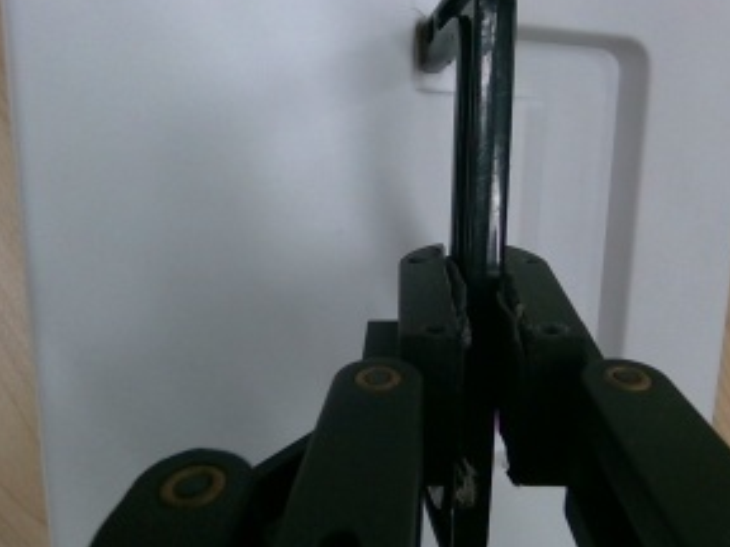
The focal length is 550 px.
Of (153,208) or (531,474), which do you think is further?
(153,208)

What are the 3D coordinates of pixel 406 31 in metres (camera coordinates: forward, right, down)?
(0.144, 0.011, -0.064)

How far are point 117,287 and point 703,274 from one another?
6.93 inches

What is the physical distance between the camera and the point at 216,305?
0.154 meters

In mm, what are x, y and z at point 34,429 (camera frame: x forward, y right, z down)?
(157, -87, 41)

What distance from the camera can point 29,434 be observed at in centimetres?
15.7

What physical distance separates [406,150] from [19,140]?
9.5 centimetres

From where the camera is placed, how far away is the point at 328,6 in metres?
0.142

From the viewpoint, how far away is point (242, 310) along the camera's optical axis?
155 mm

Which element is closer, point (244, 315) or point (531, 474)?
point (531, 474)

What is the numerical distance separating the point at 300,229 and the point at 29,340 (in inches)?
2.96

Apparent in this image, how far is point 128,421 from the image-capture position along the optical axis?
0.519 feet

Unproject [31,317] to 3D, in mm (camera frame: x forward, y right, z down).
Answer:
(151, -85, 11)

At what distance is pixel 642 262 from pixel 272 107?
0.397 feet

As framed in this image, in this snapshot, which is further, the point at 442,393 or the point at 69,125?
the point at 69,125

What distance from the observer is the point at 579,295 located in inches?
6.55

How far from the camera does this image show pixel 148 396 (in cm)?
15.7

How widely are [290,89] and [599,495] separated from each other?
11.9cm

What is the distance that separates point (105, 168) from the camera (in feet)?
0.473

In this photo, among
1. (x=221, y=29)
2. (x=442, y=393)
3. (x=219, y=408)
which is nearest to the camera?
(x=442, y=393)

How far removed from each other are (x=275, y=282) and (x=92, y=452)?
6.8cm

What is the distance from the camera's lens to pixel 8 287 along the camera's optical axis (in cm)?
14.9

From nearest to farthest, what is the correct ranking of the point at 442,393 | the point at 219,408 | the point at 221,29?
the point at 442,393
the point at 221,29
the point at 219,408
